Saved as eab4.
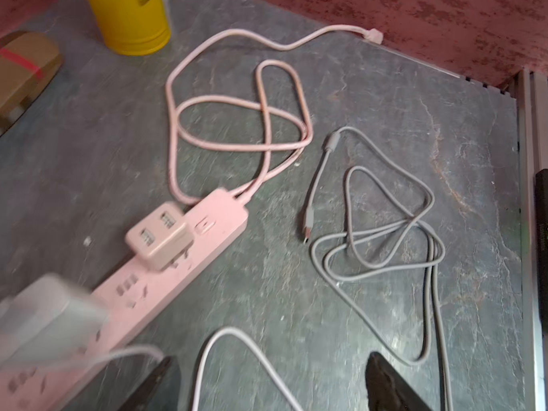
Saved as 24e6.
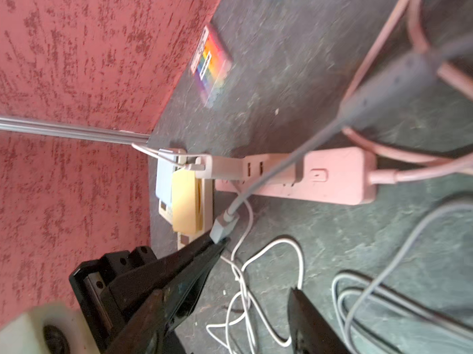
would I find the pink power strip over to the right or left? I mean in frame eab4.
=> left
